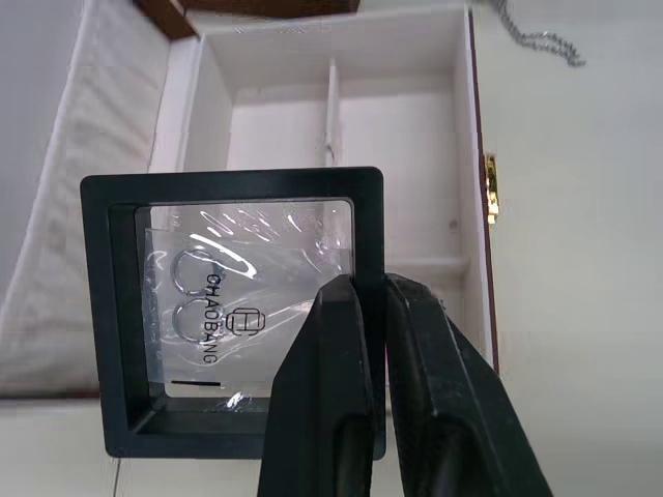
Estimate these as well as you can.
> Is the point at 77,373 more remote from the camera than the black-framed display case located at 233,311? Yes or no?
yes
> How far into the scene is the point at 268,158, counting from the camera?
11 inches
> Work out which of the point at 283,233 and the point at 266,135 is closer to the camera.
the point at 283,233
